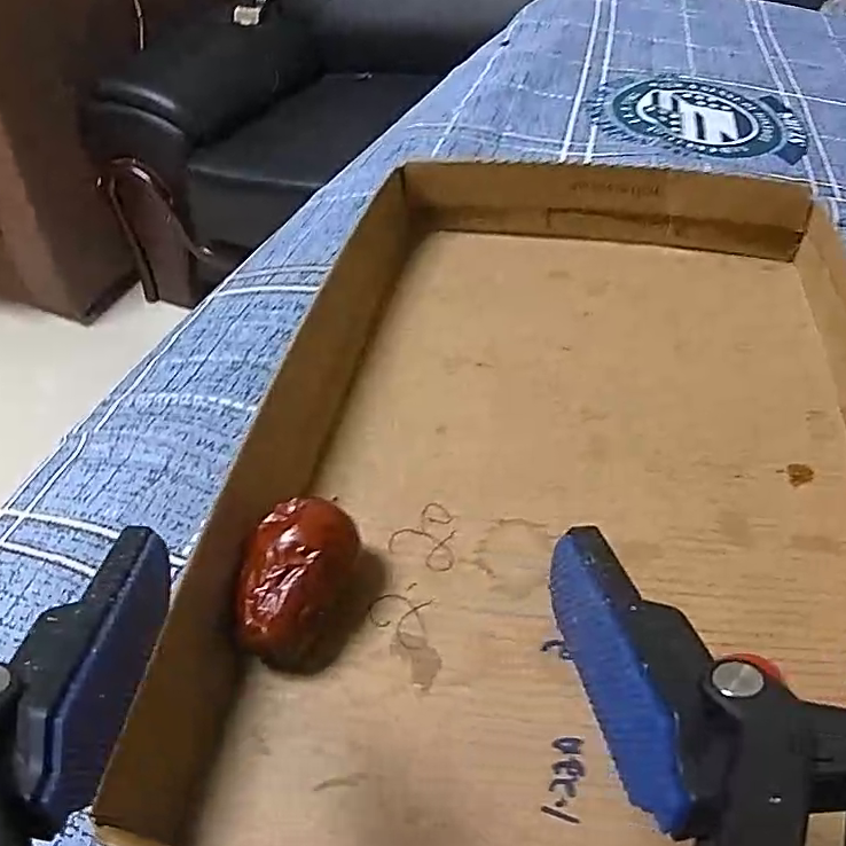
Q1. which direction does the cardboard box @ column 522, row 353 need to be dragged to reach the wrinkled dark red date @ column 305, row 545, right or left?
A1. Left.

Q2. Is the wrinkled dark red date @ column 305, row 545 narrow enough for a parallel gripper with a 12 mm stroke? Answer yes or no.
A2. No.

Q3. Which direction on screen, down or up, brings the wrinkled dark red date @ column 305, row 545 to the cardboard box @ column 522, row 353?
A3. Up.

